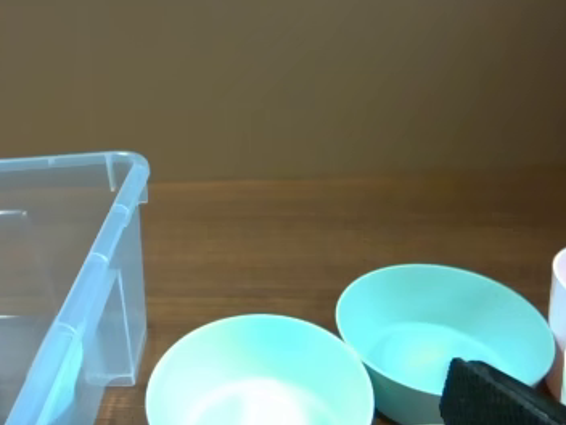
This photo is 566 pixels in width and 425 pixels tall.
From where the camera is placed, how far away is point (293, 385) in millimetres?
333

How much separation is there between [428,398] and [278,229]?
26.3 cm

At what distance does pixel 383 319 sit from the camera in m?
0.381

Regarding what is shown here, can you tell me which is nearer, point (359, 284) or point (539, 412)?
point (539, 412)

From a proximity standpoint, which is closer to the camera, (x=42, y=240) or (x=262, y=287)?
(x=42, y=240)

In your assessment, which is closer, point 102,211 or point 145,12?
point 102,211

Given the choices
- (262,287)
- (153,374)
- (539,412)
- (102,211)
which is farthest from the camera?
(262,287)

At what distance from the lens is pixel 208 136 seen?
0.606m

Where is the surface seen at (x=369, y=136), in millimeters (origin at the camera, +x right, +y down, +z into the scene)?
(96, -88, 618)

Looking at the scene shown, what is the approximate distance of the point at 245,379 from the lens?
1.100ft

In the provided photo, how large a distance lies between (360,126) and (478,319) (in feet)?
0.969

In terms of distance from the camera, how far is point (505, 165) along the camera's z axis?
644mm

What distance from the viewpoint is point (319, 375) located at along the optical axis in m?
0.325

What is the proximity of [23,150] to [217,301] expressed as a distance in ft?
1.161

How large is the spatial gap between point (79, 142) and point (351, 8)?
34.4 cm

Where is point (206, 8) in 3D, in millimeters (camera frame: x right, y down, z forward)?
(-81, -216, 538)

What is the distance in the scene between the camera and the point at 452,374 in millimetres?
101

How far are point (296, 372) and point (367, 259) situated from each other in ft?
0.551

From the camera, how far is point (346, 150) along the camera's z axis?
0.625 metres

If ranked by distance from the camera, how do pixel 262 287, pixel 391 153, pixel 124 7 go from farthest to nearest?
pixel 391 153 > pixel 124 7 > pixel 262 287

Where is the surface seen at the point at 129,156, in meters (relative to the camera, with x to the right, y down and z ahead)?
(-0.103, -0.037, 0.338)

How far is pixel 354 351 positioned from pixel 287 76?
1.180 ft

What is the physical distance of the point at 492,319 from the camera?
367mm
